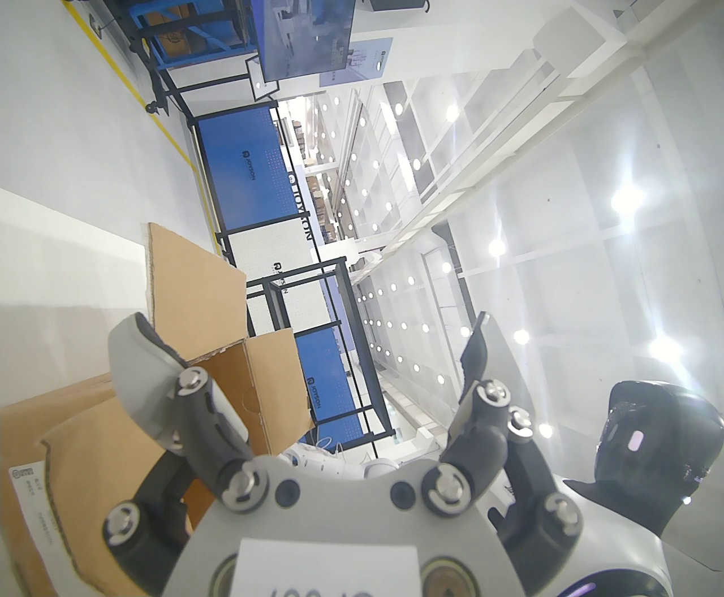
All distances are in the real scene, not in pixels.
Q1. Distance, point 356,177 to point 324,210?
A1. approx. 1.09 m

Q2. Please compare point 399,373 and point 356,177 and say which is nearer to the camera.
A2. point 356,177

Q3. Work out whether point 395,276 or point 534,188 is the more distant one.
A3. point 395,276

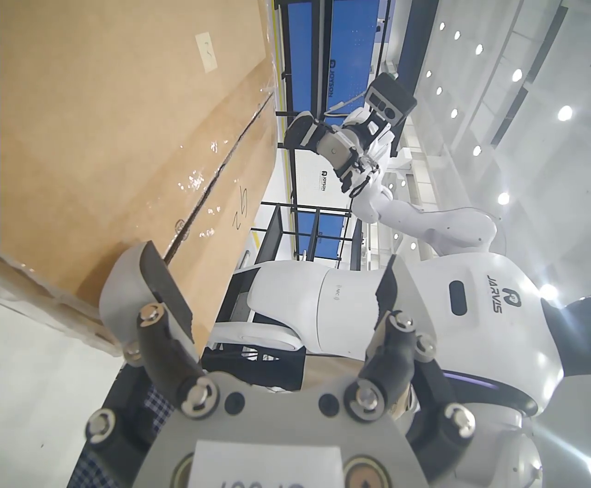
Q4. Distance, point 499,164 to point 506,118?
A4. approx. 0.76 m

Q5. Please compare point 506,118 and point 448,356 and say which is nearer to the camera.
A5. point 448,356

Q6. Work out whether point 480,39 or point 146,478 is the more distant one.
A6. point 480,39

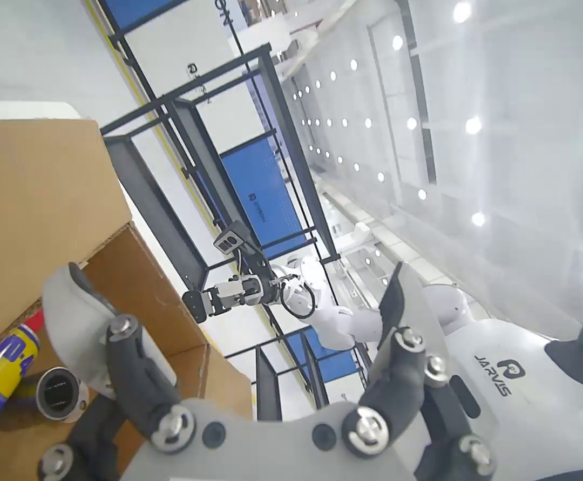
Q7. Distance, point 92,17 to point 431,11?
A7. approx. 4.62 m

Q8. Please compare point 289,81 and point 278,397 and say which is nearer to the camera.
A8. point 278,397

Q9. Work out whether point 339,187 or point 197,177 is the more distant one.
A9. point 339,187

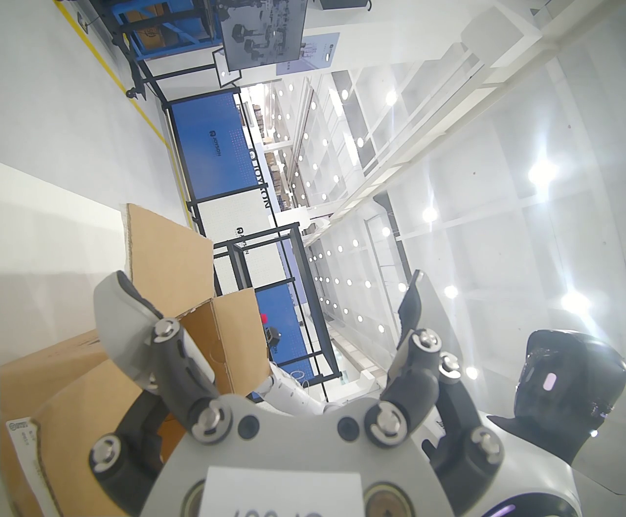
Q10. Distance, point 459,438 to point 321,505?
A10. approx. 0.05 m

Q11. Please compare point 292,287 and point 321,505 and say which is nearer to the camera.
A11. point 321,505

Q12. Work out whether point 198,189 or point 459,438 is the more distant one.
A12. point 198,189

